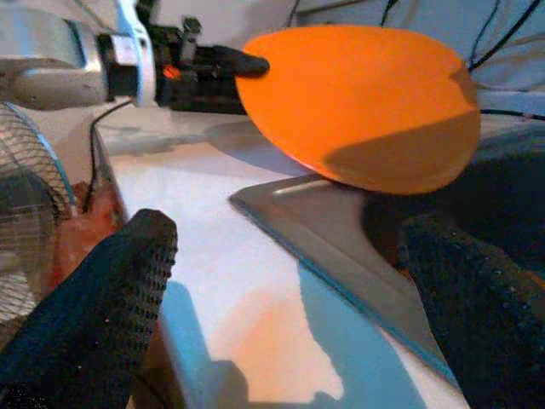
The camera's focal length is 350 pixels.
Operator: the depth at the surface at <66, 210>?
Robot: ~21.6 in.
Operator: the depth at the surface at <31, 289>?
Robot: ~19.4 in.
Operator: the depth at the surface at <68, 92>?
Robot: ~10.0 in.
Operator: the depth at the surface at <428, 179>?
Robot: ~10.3 in.
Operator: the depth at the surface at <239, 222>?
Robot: ~8.5 in.
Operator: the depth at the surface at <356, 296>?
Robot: ~5.5 in.
